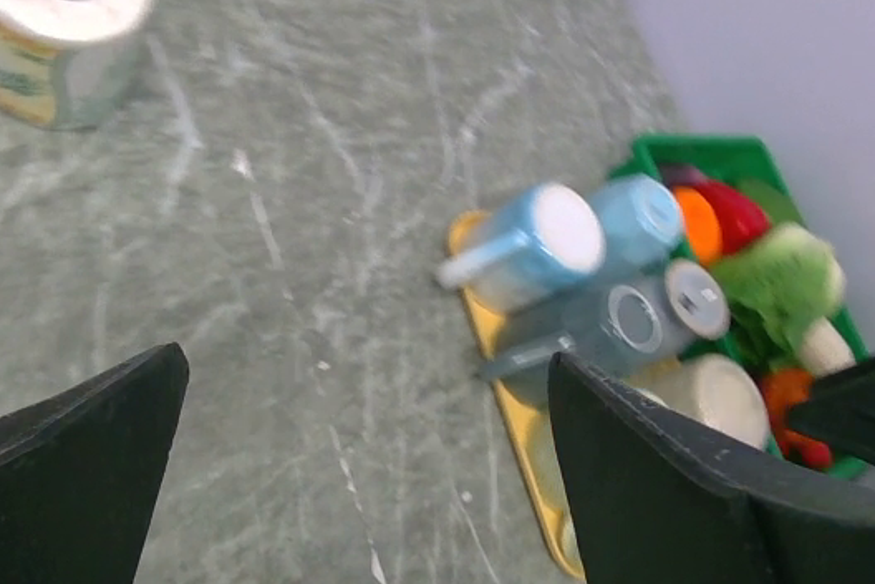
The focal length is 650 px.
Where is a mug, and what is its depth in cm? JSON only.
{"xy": [536, 248], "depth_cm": 47.6}
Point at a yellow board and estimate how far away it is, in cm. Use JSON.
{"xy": [521, 418], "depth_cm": 51.9}
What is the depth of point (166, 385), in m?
0.140
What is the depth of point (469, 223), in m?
0.566
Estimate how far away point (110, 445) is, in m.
0.112
